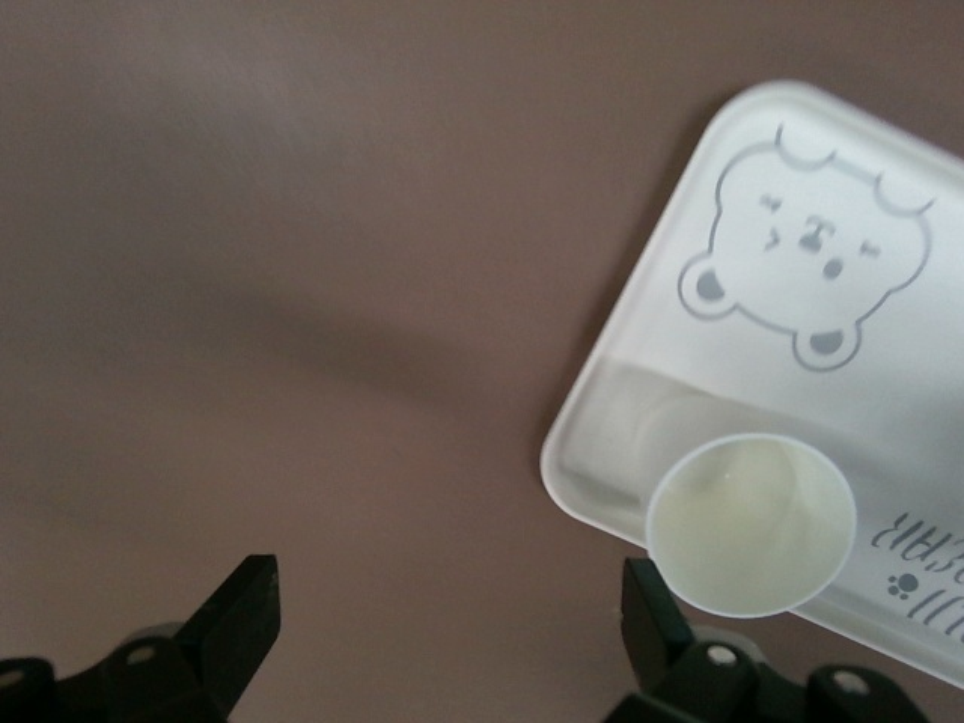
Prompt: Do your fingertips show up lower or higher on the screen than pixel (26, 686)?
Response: higher

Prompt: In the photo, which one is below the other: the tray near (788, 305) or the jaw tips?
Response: the jaw tips

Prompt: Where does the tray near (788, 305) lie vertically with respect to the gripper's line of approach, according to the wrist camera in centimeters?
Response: up 8.2

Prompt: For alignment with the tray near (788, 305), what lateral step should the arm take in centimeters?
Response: right 15.3

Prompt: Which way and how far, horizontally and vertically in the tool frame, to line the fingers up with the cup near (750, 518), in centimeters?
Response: right 14.7, then down 2.8

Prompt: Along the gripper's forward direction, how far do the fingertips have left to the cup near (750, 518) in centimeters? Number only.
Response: 13.6

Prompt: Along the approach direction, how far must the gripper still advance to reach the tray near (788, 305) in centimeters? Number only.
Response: 11.8

